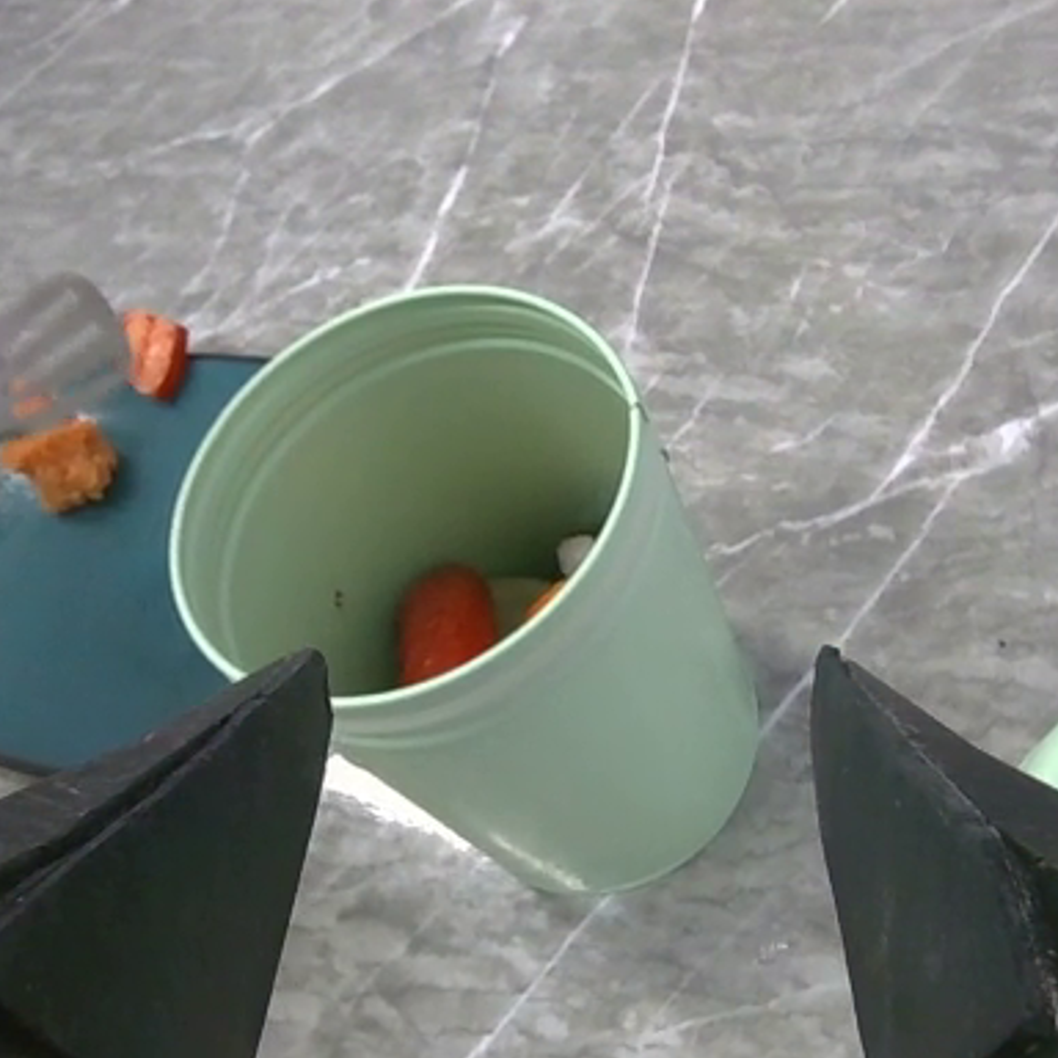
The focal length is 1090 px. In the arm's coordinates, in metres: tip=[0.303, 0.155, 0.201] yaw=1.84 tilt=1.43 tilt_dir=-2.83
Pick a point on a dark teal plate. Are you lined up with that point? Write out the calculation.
Dark teal plate: at (45, 654)
Where the gripper would land if lowered straight down: (786, 949)
Gap right in the picture ≈ -0.274 m
Gap up in the picture ≈ 0.119 m
Picture right, in the arm's axes = (cos(yaw), sin(yaw)) = (cos(1.84), sin(1.84)) = (-0.266, 0.964)
Picture up, in the arm's axes = (-sin(yaw), cos(yaw)) = (-0.964, -0.266)
Move = gap right × picture right + gap up × picture up = -0.274 × (-0.266, 0.964) + 0.119 × (-0.964, -0.266) = (-0.042, -0.296) m
New position = tip + move = (0.303, 0.155) + (-0.042, -0.296) = (0.261, -0.141) m
Length of the move = √((-0.042)² + (-0.296)²) = 0.299 m
Lined up (within 0.02 m)? 0.299 ≥ 0.02, so no
